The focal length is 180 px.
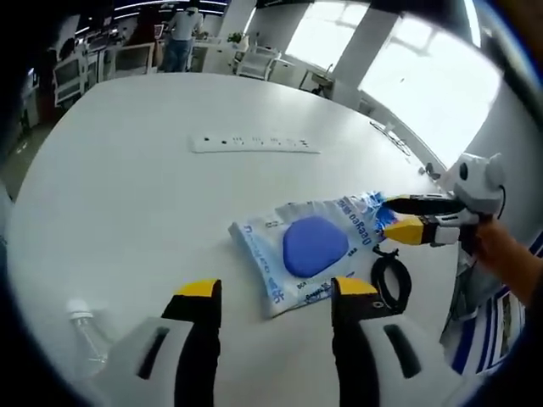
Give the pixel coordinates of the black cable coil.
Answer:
[390,284]

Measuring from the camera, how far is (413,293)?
238mm

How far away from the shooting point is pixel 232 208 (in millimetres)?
226

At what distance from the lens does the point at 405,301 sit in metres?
0.209

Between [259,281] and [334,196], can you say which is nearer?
[259,281]

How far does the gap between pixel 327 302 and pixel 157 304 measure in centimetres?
19.0

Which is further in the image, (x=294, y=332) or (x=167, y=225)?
(x=167, y=225)

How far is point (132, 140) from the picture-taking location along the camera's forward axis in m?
0.229

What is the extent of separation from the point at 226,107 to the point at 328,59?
326.3cm

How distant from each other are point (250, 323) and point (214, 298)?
3.64 inches

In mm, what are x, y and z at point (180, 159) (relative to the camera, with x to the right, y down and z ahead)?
(-150, -65, 243)

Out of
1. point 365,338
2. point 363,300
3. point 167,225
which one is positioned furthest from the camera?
point 167,225

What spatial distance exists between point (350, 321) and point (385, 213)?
0.335 m

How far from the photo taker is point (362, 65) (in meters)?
1.893

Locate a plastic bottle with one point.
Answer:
(85, 331)

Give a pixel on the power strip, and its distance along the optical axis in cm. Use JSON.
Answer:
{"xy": [254, 143], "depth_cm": 33.8}

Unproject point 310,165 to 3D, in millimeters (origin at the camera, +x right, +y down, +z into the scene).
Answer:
(69, -74, 360)

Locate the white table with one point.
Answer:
(110, 195)

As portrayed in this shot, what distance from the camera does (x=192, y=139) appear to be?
282 millimetres

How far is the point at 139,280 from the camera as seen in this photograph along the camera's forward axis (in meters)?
0.126

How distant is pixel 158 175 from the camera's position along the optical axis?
0.691 feet
